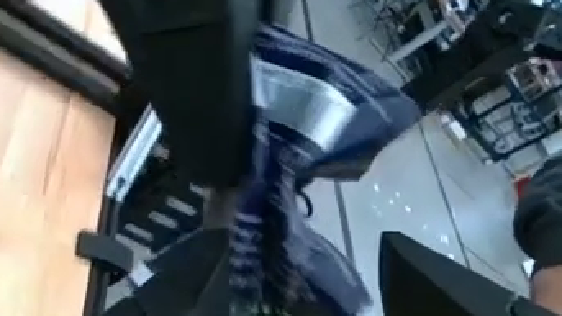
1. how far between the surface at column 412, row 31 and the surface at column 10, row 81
4849 millimetres
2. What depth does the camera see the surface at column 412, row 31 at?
5003 millimetres
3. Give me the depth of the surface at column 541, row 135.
5372 millimetres
